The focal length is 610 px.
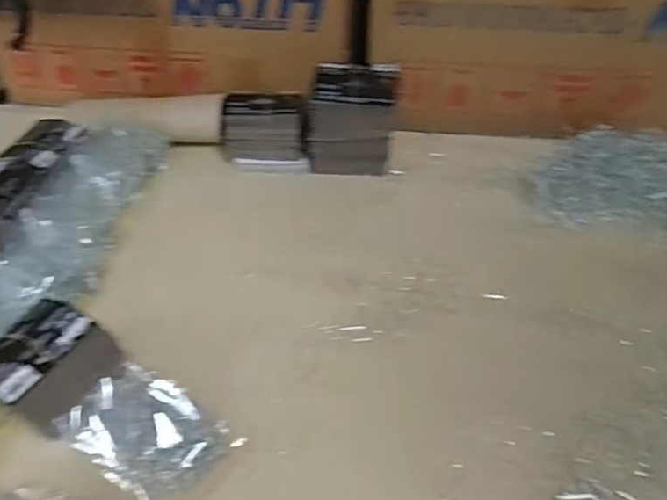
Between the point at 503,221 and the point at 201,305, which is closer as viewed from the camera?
the point at 201,305

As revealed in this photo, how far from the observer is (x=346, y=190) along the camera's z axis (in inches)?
31.08

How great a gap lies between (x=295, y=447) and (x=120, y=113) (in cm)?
54.0

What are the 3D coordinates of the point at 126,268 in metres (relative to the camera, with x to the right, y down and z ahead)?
(-0.242, 0.021, 0.687)

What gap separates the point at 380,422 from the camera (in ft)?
1.830

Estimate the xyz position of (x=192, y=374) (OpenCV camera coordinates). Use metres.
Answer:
(-0.138, 0.121, 0.589)

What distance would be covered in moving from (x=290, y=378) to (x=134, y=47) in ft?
1.904

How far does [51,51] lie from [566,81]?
2.457ft

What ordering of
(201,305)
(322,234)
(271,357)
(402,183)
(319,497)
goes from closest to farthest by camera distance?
(319,497), (271,357), (201,305), (322,234), (402,183)

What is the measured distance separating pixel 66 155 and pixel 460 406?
1.780 ft

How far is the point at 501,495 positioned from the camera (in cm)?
51.9

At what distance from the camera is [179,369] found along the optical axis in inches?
23.33

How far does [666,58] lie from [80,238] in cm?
73.9

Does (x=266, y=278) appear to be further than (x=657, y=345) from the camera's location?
Yes

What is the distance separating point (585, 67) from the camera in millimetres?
813

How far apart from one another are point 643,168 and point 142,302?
59.6cm

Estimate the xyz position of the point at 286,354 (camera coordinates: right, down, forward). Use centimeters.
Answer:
(-4.9, 10.3, 61.0)

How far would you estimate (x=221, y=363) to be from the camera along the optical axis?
0.604 meters

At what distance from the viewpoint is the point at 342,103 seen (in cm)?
73.6

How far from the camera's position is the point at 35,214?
0.647m

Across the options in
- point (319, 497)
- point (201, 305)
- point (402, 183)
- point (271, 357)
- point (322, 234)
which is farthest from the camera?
point (402, 183)

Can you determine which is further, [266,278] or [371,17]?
[371,17]

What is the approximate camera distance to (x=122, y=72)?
0.915m
